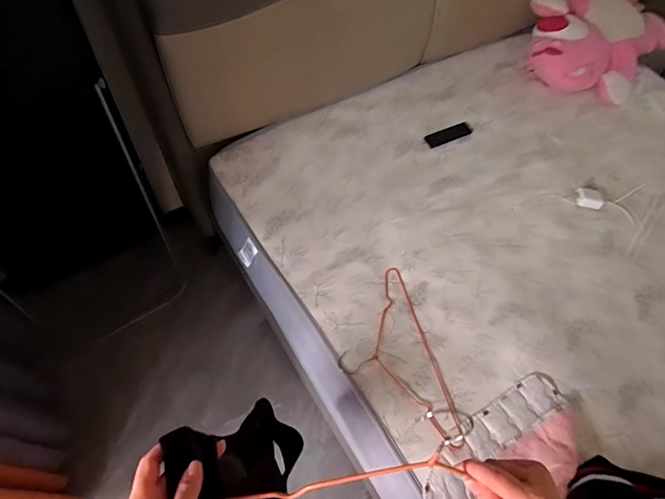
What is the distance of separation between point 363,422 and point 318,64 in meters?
0.958

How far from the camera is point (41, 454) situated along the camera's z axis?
1.051m

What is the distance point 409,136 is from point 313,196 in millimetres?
326

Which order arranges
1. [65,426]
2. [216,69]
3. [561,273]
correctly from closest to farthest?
[561,273] → [65,426] → [216,69]

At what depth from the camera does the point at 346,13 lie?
3.739ft

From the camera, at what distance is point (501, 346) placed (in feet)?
2.985

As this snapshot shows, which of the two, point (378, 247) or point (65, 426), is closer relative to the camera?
point (378, 247)

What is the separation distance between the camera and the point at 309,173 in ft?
3.604

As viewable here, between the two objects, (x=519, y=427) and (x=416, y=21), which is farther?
(x=416, y=21)

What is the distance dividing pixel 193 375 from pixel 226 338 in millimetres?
137

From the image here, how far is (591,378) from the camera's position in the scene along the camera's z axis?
0.880m

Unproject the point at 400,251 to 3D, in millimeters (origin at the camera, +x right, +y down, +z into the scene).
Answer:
(160, 4, 1003)

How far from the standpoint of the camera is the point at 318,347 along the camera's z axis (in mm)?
904

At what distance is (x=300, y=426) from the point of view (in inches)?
49.51

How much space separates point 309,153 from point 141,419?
0.870 meters

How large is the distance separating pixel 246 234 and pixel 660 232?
3.359 ft

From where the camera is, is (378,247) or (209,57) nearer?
(378,247)

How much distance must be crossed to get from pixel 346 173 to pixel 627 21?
3.222 feet

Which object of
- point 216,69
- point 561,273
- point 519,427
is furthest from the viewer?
point 216,69

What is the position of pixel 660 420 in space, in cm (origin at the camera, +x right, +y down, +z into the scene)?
(64.8, 33.8, 84.5)

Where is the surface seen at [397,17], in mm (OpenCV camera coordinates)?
(169, -607, 1119)

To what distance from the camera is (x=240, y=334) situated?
133.0 cm

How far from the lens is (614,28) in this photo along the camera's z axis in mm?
1246
